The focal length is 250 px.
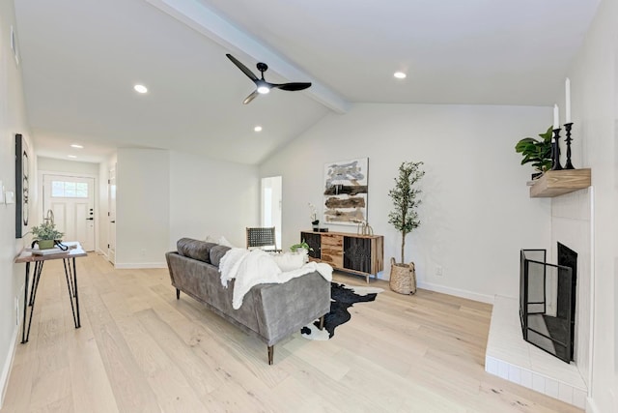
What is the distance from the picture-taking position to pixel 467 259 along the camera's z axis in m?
3.51

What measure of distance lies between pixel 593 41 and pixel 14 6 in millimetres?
4554

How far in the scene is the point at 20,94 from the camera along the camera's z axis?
2.75m

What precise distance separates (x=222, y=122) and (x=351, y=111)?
2377 mm

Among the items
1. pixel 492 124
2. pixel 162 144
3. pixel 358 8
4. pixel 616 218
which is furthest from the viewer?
pixel 162 144

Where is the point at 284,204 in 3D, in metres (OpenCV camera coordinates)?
(-0.58, -0.05, 6.00)

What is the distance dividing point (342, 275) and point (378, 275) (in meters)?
0.64

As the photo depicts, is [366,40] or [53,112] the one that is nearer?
[366,40]

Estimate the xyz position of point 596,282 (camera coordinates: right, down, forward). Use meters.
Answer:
(1.70, 0.45, 1.50)

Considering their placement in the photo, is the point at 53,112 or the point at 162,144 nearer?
the point at 53,112

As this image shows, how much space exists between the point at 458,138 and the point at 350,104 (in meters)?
2.00

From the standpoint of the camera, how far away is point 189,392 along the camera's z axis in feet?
5.69

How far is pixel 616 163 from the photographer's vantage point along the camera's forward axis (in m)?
1.29

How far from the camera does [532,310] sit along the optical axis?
93.9 inches

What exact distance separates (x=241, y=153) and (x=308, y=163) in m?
1.66

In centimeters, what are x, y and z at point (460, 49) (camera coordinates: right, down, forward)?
(127, -132, 213)

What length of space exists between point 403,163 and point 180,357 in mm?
3753

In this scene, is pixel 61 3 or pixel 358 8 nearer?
pixel 358 8

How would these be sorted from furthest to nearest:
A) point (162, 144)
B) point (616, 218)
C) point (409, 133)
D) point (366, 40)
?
point (162, 144) > point (409, 133) > point (366, 40) > point (616, 218)

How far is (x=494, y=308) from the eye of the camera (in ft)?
9.17

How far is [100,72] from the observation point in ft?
10.1

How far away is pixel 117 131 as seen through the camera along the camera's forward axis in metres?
4.34

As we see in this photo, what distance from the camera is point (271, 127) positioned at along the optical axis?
5.10 metres
